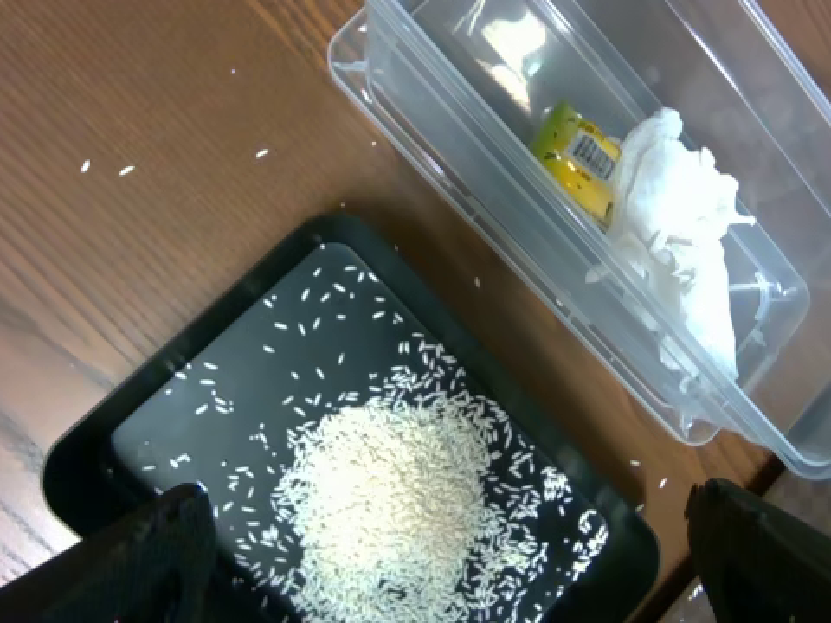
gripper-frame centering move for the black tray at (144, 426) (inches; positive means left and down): (+6, +4)
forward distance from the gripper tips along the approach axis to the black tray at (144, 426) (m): 0.16
